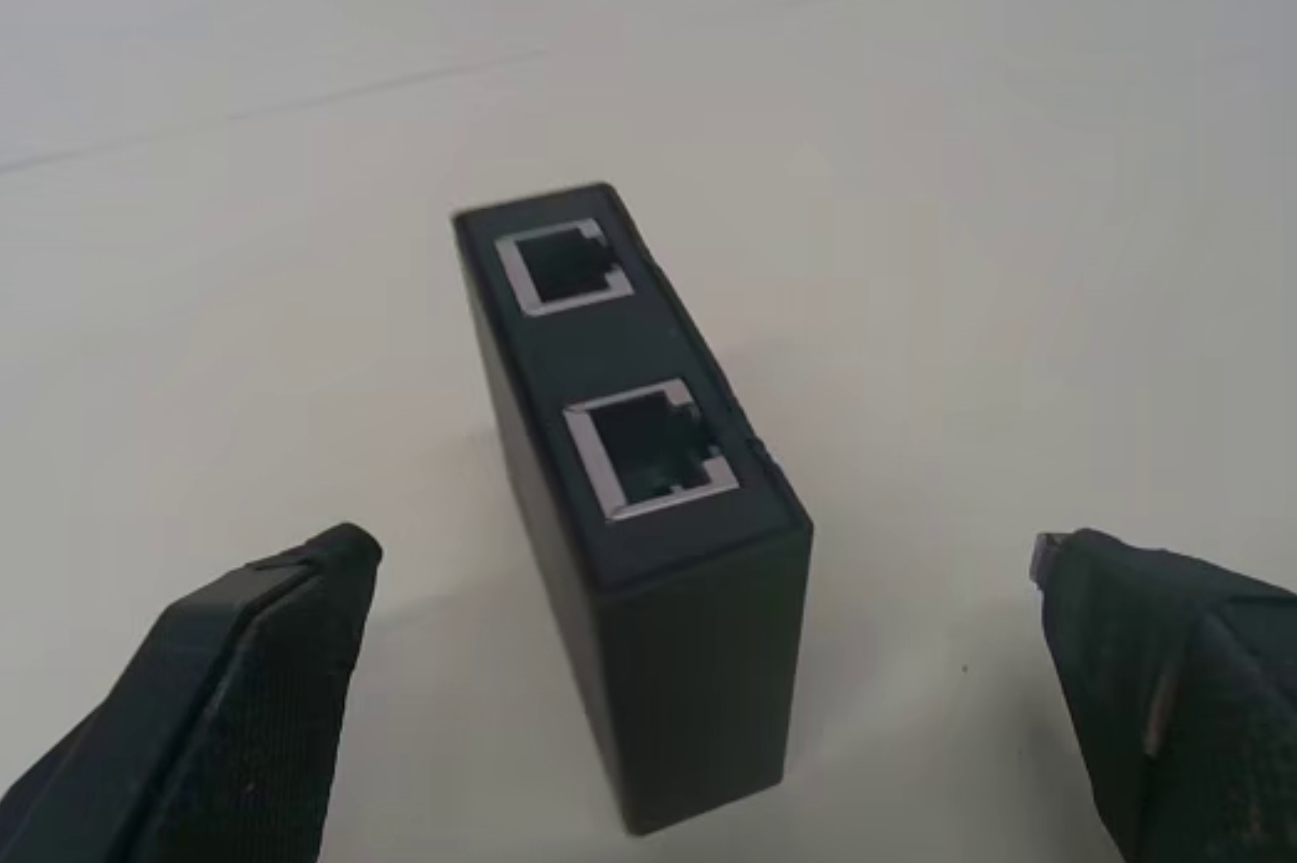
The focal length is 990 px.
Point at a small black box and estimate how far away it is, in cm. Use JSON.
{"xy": [670, 536], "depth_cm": 8.0}
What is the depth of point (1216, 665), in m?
0.069
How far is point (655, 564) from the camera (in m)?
0.079
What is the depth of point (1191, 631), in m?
0.072
